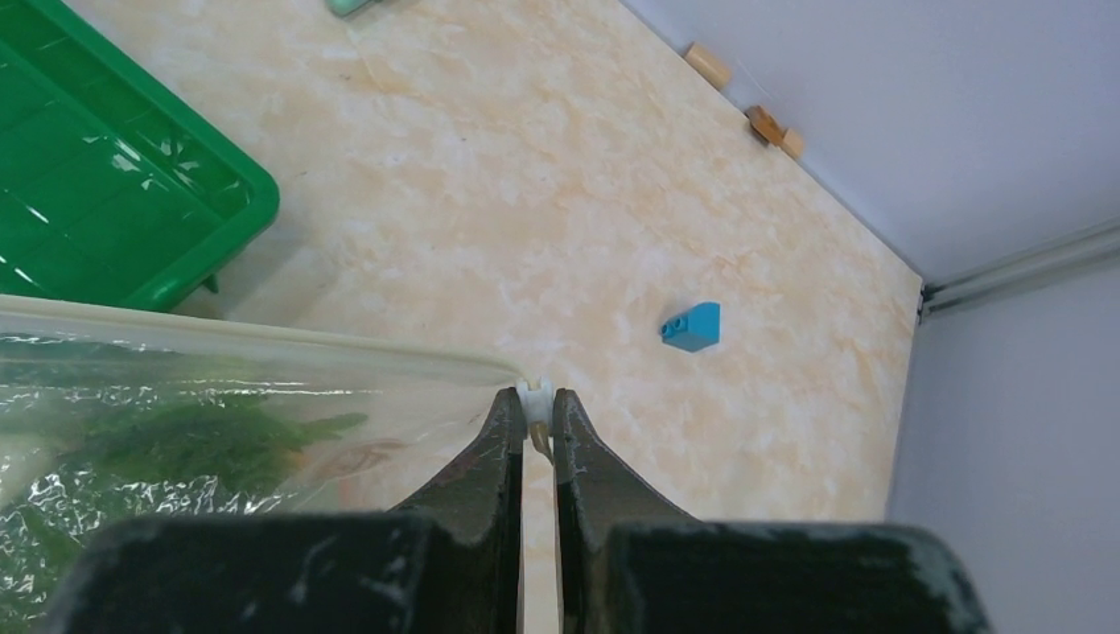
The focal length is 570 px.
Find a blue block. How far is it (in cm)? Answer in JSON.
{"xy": [690, 330], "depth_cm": 41.5}
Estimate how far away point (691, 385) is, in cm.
43.9
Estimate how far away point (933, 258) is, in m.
0.642
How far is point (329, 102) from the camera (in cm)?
37.2
